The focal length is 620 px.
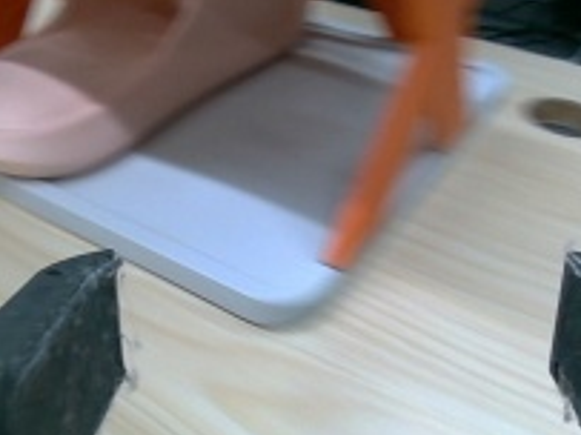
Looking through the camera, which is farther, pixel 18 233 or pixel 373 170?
pixel 18 233

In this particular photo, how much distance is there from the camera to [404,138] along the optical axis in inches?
9.53

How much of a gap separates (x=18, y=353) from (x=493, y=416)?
0.176 metres

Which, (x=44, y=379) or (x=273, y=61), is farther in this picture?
(x=273, y=61)

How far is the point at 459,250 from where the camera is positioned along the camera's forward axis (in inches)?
10.67

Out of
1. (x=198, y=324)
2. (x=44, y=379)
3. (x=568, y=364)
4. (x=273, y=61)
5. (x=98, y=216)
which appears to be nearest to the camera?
(x=44, y=379)

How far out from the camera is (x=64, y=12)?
343 millimetres

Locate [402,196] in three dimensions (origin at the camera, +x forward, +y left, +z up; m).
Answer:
(0.284, -0.050, 0.010)

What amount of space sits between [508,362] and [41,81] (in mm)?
233

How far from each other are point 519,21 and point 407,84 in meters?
2.119

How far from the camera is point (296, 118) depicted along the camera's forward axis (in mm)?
338

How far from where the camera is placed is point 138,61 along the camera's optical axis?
318 mm

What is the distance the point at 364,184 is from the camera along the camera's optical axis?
23.5 centimetres

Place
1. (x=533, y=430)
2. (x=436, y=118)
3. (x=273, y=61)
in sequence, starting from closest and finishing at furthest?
(x=533, y=430), (x=436, y=118), (x=273, y=61)

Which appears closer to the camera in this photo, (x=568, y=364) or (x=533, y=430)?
(x=568, y=364)

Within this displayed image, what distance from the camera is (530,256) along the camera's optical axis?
0.271 metres

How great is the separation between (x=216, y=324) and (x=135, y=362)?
0.032 metres

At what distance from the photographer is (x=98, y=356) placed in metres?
0.084

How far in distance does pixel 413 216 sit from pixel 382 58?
153 millimetres

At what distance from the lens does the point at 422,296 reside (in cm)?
24.7

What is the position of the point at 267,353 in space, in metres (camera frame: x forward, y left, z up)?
(0.221, 0.008, -0.049)

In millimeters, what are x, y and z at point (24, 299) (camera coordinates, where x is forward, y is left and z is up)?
(79, 34, -10)

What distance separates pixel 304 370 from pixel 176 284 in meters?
0.065
